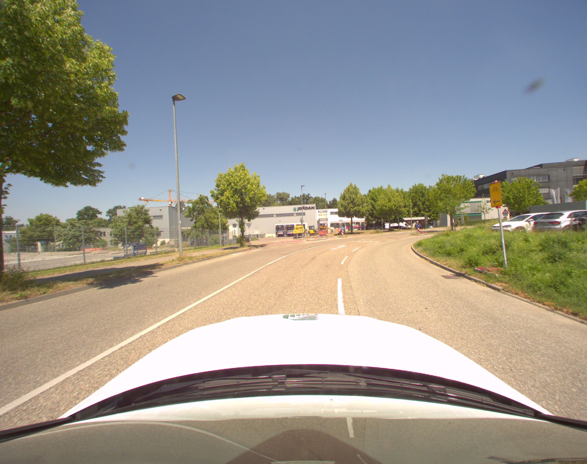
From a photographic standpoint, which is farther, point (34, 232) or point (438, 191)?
point (34, 232)

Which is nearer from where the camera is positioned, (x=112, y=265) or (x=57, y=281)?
(x=57, y=281)

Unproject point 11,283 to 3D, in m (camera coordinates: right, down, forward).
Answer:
(-6.68, 1.21, 5.13)

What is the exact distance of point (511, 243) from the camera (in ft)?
30.6

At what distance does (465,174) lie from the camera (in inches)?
1372

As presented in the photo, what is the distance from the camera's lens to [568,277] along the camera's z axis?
15.6 feet

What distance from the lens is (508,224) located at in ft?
47.6

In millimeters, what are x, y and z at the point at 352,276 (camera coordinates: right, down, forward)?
(1803, 1483, 7235)

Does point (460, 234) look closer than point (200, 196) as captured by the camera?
Yes

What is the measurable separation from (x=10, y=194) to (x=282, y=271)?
7.45m

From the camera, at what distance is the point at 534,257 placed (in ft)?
21.4

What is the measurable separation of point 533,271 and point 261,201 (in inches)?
698

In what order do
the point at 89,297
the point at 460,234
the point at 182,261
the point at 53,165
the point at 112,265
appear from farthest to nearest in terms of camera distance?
the point at 460,234
the point at 112,265
the point at 182,261
the point at 53,165
the point at 89,297

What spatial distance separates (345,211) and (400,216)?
688 inches

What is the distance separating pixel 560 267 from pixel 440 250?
5.92 meters

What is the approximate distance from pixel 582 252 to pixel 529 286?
3.95 m

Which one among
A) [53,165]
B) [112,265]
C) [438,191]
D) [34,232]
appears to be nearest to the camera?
[53,165]

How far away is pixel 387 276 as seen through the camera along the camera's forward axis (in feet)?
23.2

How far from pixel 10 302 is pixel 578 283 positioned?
11416 mm

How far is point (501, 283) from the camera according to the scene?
5.35m

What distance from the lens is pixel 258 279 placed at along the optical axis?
7.09 metres

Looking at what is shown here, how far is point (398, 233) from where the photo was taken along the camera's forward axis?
39219mm

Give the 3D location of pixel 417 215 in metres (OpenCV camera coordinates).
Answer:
(28.19, -3.47, 51.76)
